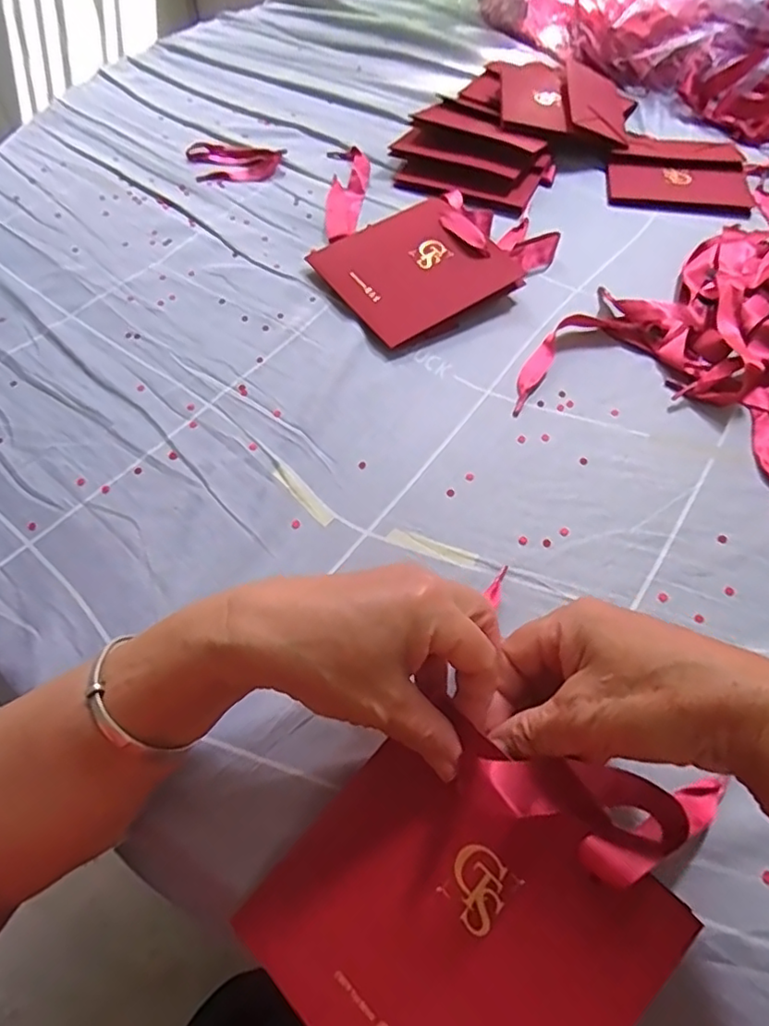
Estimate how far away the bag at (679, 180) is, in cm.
62.2
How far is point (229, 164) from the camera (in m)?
0.64
